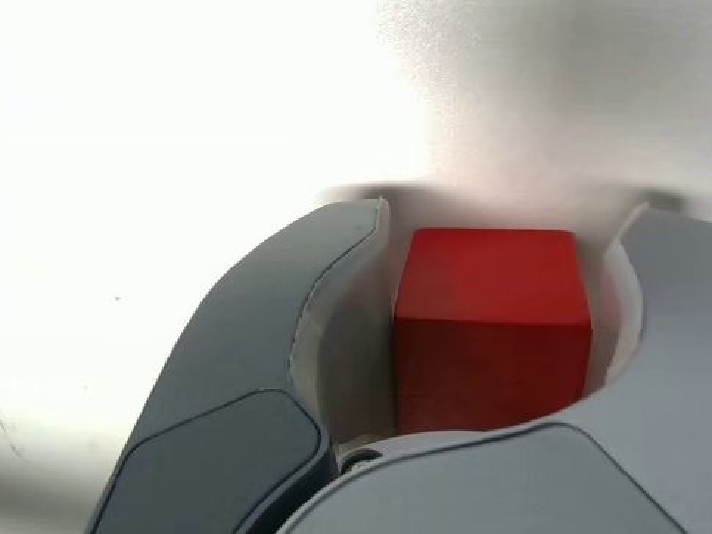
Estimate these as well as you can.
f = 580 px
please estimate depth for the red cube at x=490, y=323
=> The depth is 11.2cm.
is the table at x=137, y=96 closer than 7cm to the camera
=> no
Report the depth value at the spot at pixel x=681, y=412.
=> That's 6.1cm.
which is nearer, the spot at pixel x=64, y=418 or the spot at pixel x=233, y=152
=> The spot at pixel x=233, y=152, it seems.
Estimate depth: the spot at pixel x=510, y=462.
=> Its depth is about 5.9cm.
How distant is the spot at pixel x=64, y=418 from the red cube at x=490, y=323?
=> 18.5cm
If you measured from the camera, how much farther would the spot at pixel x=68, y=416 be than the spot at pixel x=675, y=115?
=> Something like 10.2cm.
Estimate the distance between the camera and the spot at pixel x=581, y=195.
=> Looks like 13.7cm.
